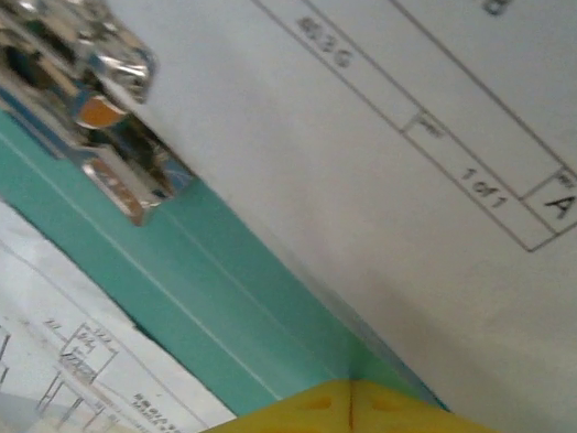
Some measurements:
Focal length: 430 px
Prompt: Given the gripper's current pointing direction, how far ahead of the fingertips is the metal clip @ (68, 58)? Round it. Don't use digits.
Response: One centimetre.

Prompt: What vertical jog, in the gripper's own frame, puts the fingertips in line with the metal clip? Round it. Don't use digits.
Response: Up seven centimetres.

Prompt: Compute the lateral displacement of the metal clip from the center of the fingertips. Round it. Don't use digits.
Response: Left five centimetres.

